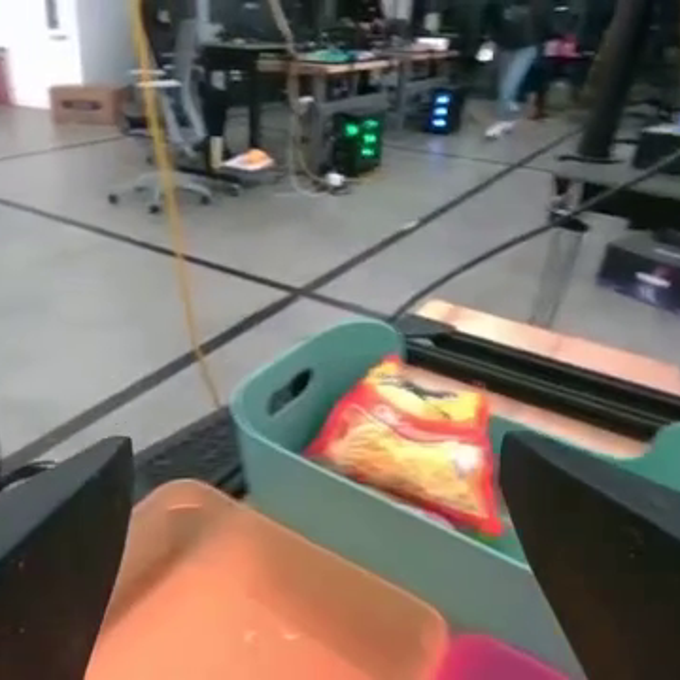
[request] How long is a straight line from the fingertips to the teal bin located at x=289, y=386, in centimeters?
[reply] Approximately 33.5 centimeters.
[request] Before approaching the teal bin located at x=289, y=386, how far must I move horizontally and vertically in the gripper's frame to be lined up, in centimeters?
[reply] Right by 1.3 centimeters; down by 12.3 centimeters.
